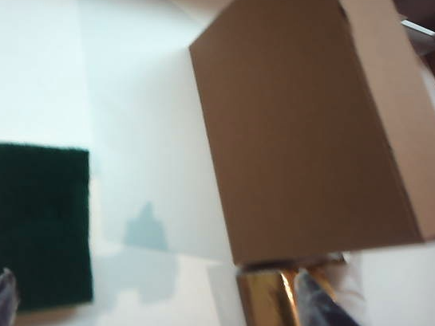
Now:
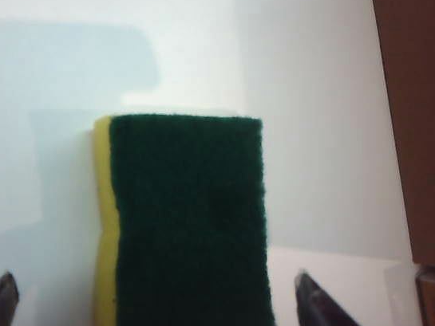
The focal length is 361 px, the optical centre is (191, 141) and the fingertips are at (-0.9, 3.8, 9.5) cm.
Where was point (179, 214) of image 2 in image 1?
[26, 206]
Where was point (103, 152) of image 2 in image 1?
out of view
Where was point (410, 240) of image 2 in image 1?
[231, 247]
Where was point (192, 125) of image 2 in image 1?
[39, 151]
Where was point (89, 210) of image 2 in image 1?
out of view
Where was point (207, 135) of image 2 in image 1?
[50, 158]
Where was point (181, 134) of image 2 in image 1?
[31, 156]
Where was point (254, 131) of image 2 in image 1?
[84, 158]
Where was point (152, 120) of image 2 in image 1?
[9, 146]
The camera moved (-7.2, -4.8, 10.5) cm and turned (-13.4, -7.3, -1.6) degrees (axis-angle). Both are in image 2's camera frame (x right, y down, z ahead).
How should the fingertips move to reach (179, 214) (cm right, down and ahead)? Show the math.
In image 1: (26, 206)
Lens distortion: small
Corrected for the turn = (26, 206) rotated by (13.4, 7.3, 1.6) degrees = (80, 116)
Disparity in x = 80 - 179 = -99 px
Pixels from centre = 80 - 191 = -111 px
Depth = (focal length × move right - pixels from centre × move ahead) / disparity = (361 × (-7.2) - (-111) × 10.5) / (-99) = (-2599.2 - (-1165.5)) / (-99) = -1433.7 / (-99) = 14.5 cm
Right of the camera = (x - centre x) × depth / focal length = (179 - 191) × 14.5 / 361 = -0.5 cm
Down from the camera = (y - centre y) × depth / focal length = (214 - 141) × 14.5 / 361 = 2.9 cm
From the fingertips = (right, down, depth) - fingertips = (-0.5, 2.9, 14.5) - (-0.9, 3.8, 9.5) = (0.4, -0.9, 5.0) cm
Between the fingers? no
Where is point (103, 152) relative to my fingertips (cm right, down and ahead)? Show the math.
In image 1: out of view, so can't triangulate
Estimated depth ≈ 14.8 cm
Right of the camera = (x - centre x) × depth / focal length = (103 - 191) × 14.8 / 361 = -3.6 cm
Down from the camera = (y - centre y) × depth / focal length = (152 - 141) × 14.8 / 361 = 0.5 cm
From the fingertips = (right, down, depth) - fingertips = (-3.6, 0.5, 14.8) - (-0.9, 3.8, 9.5) = (-2.7, -3.3, 5.3) cm
Between the fingers? no
